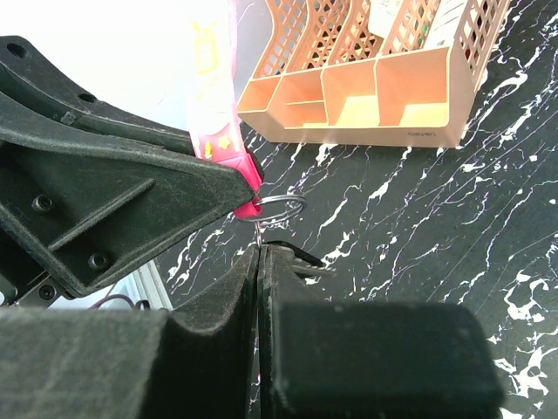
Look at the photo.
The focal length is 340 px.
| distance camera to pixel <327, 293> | 409 mm |
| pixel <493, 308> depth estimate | 296 mm |
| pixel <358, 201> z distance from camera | 435 mm |
